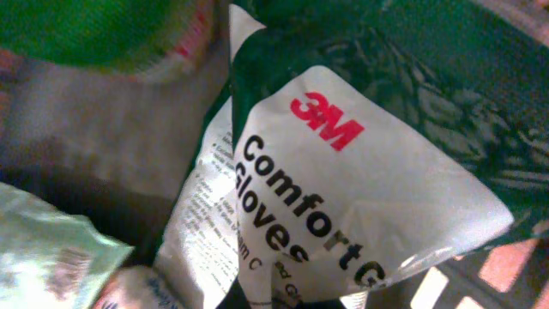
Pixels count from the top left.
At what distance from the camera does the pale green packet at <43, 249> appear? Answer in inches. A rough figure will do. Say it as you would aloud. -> Five inches
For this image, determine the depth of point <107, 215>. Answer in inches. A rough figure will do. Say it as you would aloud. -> Six inches
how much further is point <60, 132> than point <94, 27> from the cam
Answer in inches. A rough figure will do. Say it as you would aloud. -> Three inches
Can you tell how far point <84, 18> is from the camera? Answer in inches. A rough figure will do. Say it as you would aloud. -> Three inches
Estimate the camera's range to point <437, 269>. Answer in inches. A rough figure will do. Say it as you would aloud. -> Six inches
